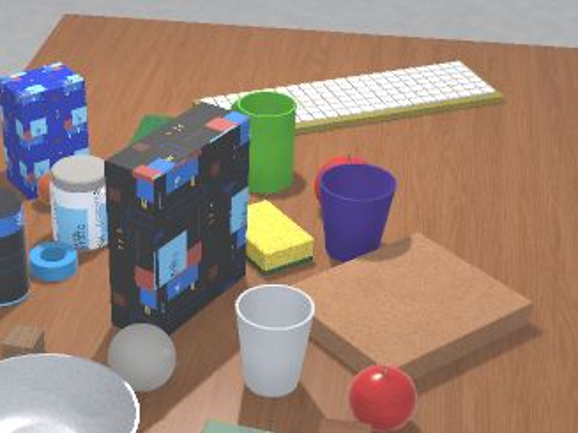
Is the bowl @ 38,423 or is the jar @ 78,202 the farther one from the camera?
The jar

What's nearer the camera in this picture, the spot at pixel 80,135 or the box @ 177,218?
The box @ 177,218

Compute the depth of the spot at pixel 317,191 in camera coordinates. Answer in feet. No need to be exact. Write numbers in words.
Five feet

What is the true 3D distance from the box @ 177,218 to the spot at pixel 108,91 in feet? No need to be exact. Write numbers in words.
Two feet

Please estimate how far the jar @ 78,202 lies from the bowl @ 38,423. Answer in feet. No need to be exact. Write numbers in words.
One foot

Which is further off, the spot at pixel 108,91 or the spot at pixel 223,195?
The spot at pixel 108,91

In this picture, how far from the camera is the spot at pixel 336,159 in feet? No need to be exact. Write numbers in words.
Five feet

